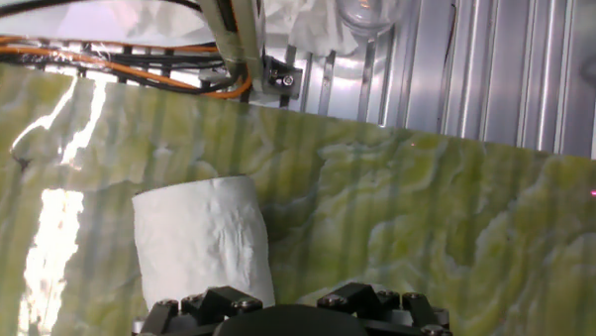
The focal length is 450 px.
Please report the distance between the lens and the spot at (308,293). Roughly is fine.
I'd estimate 43 cm.

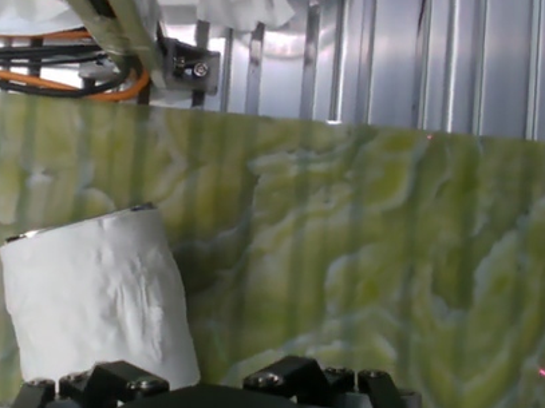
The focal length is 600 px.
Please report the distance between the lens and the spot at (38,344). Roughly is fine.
I'd estimate 31 cm.

